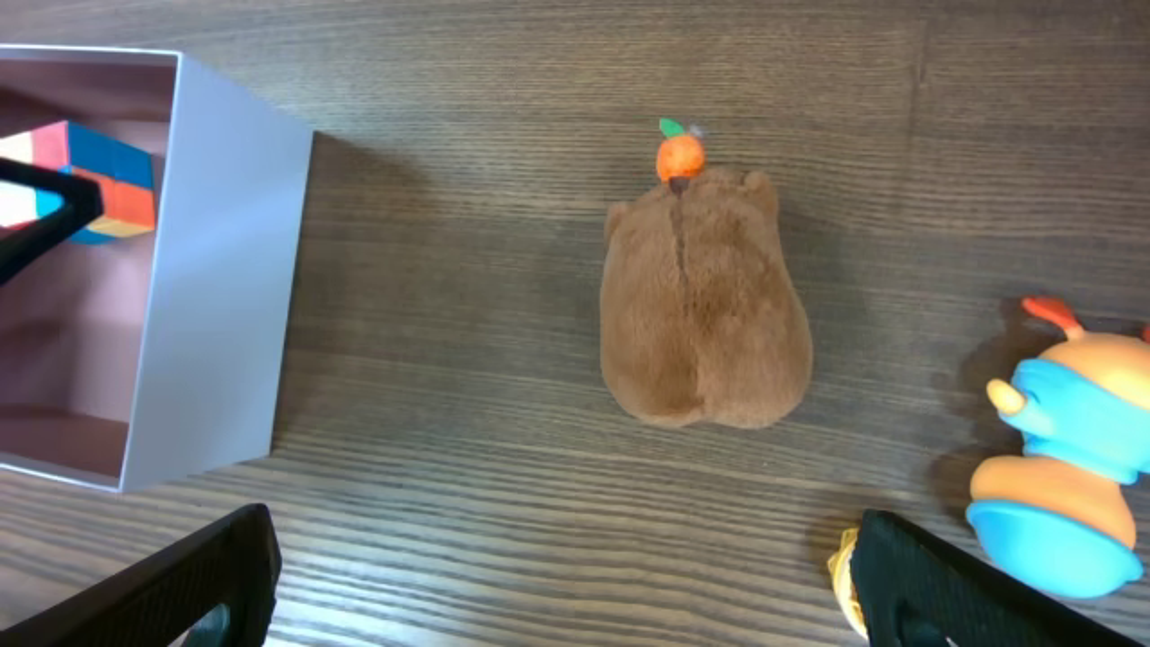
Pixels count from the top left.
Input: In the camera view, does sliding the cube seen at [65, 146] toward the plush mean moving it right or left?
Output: Right.
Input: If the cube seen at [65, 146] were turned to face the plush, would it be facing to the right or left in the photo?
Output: Right.
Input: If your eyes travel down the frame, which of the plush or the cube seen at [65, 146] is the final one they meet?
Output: The plush.
